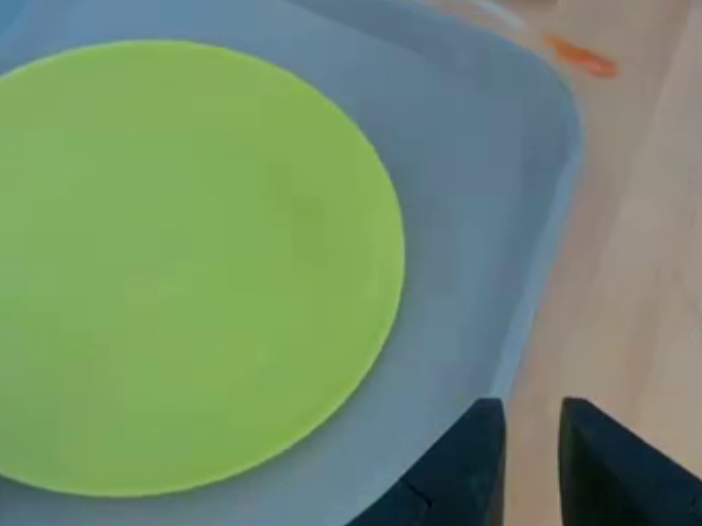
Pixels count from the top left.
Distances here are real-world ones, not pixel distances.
dist the spot at [85, 221] to the spot at [162, 483]	5.8in
closer: the spot at [162, 483] or the spot at [488, 168]	the spot at [162, 483]
camera range to the spot at [238, 397]	13.3in
the spot at [453, 236]/the spot at [221, 471] closer to camera	the spot at [221, 471]
